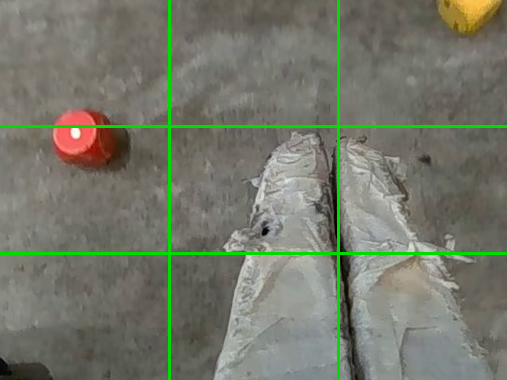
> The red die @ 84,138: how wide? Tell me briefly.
Close to 0.067 m.
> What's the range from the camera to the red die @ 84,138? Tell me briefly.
0.621 m, roughly.
